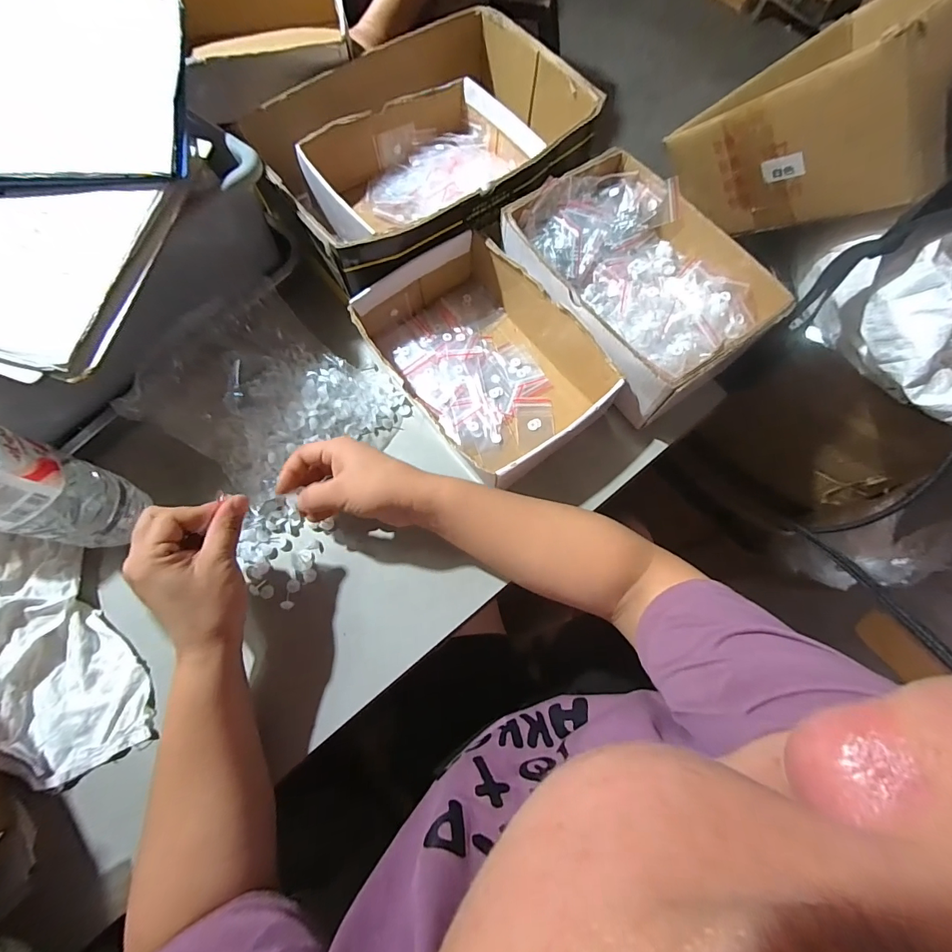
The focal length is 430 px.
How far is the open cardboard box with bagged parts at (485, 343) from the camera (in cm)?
45.6
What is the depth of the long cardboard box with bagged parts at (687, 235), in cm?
45.1
